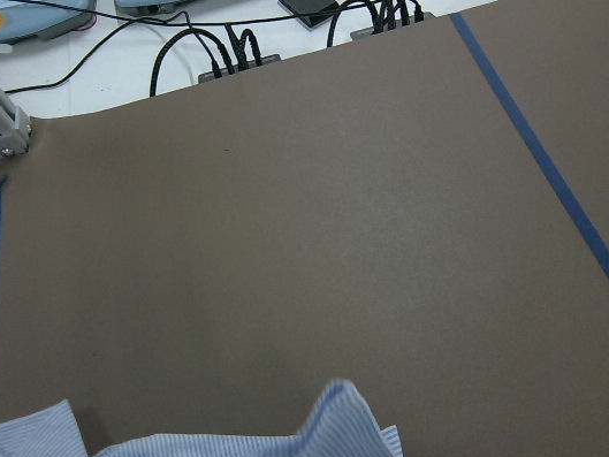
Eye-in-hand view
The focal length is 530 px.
**Is the point at x=496, y=251 nearer the camera than the point at x=61, y=15 is?**
yes

**Is the point at x=168, y=289 nearer the camera than the point at x=280, y=428 is?**
no

**Estimate how far from the lens the point at x=33, y=353 is. In centimeters, please. Digits only.**
34.4

**Find the real distance, not the image one, between the point at x=61, y=15 and the point at x=33, y=353. In centimeters, please. Digits only.**
47.5

**Give the depth of the point at x=562, y=272 relative to the camera. In centimeters, please. Digits only.**
33.0

**Using depth, how far is the point at x=496, y=251 from the point at x=562, y=272, in centimeters? Digits only.**
4.0

